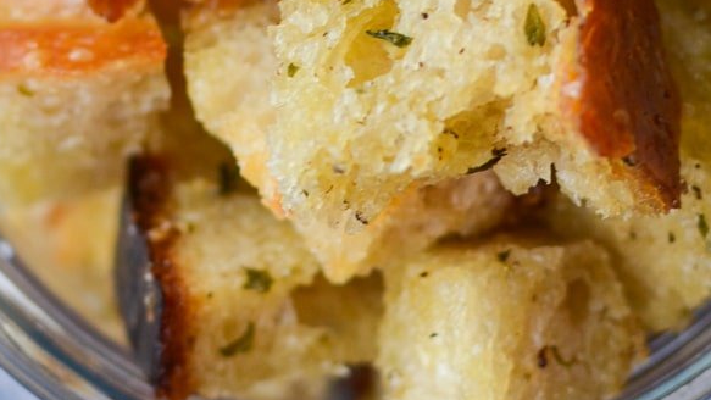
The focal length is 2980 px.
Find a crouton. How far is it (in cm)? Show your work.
Location: (470, 56)
Edge pixels: (272, 100), (654, 22)
Size in the image = √((654 - 272)² + (100 - 22)²) = 390 px
True size ≈ 3.0 cm
Distance from the camera = focal length × true size / size in the image = 2980 × 3.0 / 390 = 22.9 cm
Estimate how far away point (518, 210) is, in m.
0.256
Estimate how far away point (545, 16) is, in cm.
22.6
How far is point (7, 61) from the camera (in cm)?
25.5
